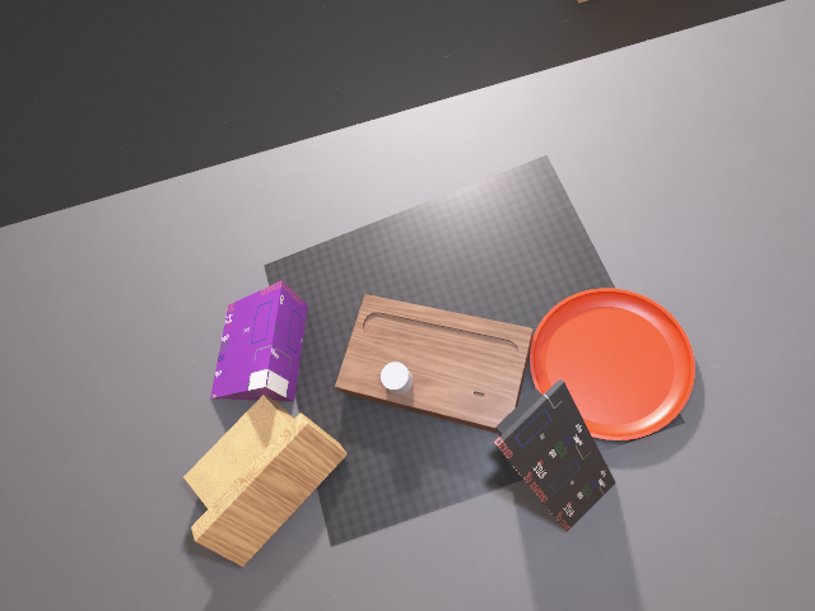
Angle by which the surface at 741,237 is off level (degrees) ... 0°
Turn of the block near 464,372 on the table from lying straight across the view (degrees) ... 16°
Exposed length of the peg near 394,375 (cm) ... 3 cm
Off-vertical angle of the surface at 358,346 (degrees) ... 90°
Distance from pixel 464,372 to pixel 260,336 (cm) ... 25 cm
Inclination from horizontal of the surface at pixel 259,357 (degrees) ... 36°
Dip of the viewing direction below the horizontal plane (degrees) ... 66°
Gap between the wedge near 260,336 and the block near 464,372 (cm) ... 7 cm
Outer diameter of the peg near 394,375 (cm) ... 3 cm
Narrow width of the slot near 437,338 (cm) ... 3 cm
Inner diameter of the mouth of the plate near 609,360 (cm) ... 17 cm
